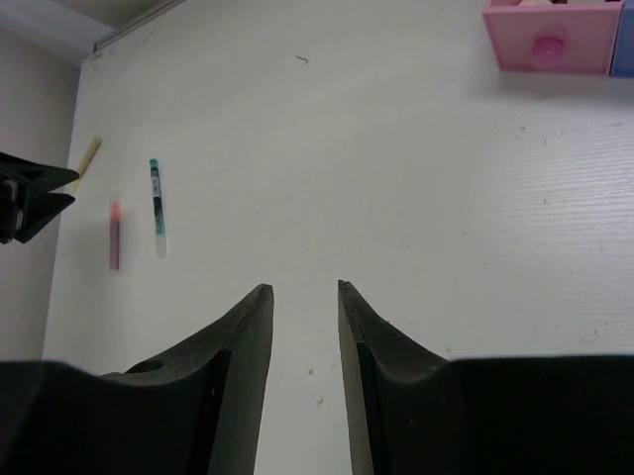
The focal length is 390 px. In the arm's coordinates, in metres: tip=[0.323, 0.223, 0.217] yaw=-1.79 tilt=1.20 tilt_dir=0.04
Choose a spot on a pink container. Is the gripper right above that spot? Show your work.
Pink container: pixel (538, 39)
Spot straight below the gripper: (447, 314)
Error right in the picture ≈ 0.090 m
Error up in the picture ≈ 0.172 m
Picture right, in the arm's axes = (cos(yaw), sin(yaw)) = (cos(-1.79), sin(-1.79)) = (-0.217, -0.976)
Picture up, in the arm's axes = (-sin(yaw), cos(yaw)) = (0.976, -0.217)
Move = error right × picture right + error up × picture up = 0.090 × (-0.217, -0.976) + 0.172 × (0.976, -0.217) = (0.148, -0.125) m
Target = tip + move = (0.323, 0.223) + (0.148, -0.125) = (0.471, 0.098) m
Length of the move = √(0.148² + (-0.125)²) = 0.194 m
Lined up (within 0.02 m)? 0.194 ≥ 0.02, so no
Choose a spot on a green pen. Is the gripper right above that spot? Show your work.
Green pen: pixel (157, 197)
Spot straight below the gripper: (447, 314)
Error right in the picture ≈ -0.366 m
Error up in the picture ≈ 0.170 m
Picture right, in the arm's axes = (cos(yaw), sin(yaw)) = (cos(-1.79), sin(-1.79)) = (-0.217, -0.976)
Picture up, in the arm's axes = (-sin(yaw), cos(yaw)) = (0.976, -0.217)
Move = error right × picture right + error up × picture up = -0.366 × (-0.217, -0.976) + 0.170 × (0.976, -0.217) = (0.245, 0.320) m
Target = tip + move = (0.323, 0.223) + (0.245, 0.320) = (0.568, 0.543) m
Length of the move = √(0.245² + 0.320²) = 0.403 m
Lined up (within 0.02 m)? 0.403 ≥ 0.02, so no
